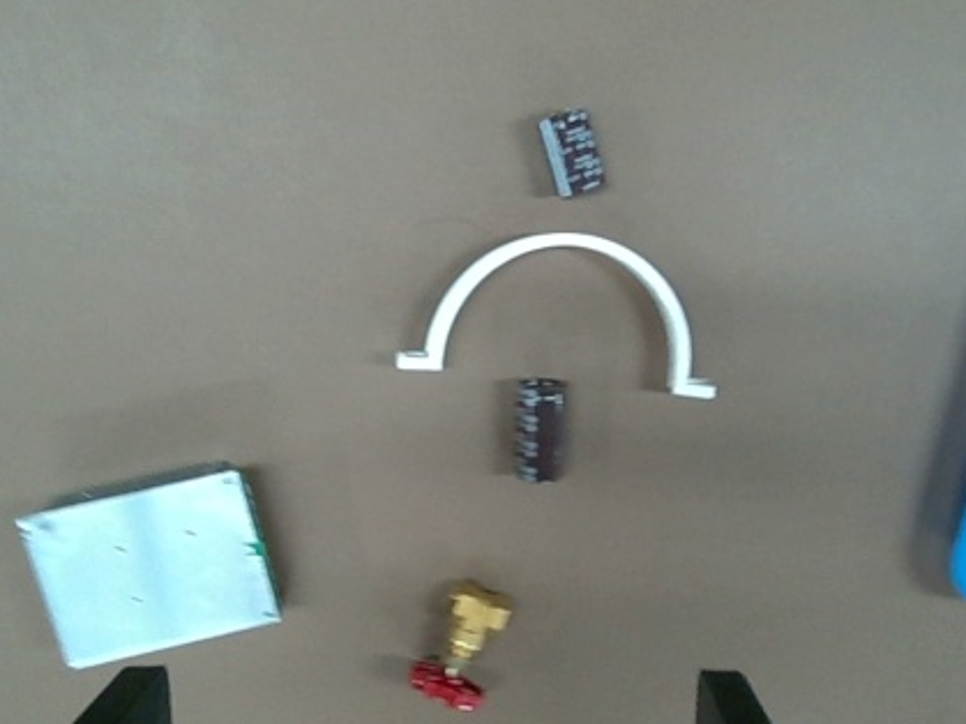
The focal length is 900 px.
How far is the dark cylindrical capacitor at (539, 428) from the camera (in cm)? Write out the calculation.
Actual size ≈ 6.3 cm
Endpoints: (537, 481), (541, 379)
Size in pixels = sqrt((541 - 537)^2 + (481 - 379)^2) = 102 px
Depth = focal length * actual size / size in pixels = 900 * 6.3 / 102 = 55.6 cm
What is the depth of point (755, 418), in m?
0.594
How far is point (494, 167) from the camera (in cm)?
54.5
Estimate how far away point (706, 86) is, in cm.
54.9
